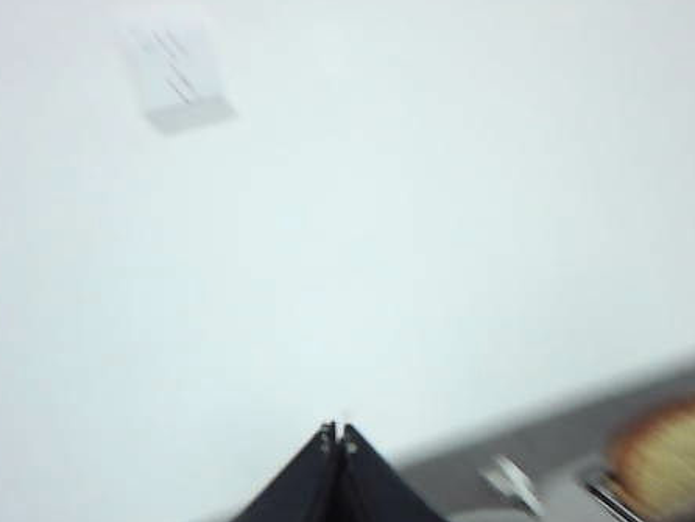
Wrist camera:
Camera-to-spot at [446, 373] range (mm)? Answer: about 915 millimeters
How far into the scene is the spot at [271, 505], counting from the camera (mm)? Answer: about 95 millimeters
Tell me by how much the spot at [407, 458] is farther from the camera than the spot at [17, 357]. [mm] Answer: about 140 millimeters
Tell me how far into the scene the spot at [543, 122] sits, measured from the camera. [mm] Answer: about 882 millimeters
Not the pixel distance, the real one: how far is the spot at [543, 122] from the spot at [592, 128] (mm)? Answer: about 70 millimeters
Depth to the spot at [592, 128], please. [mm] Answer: about 901 millimeters
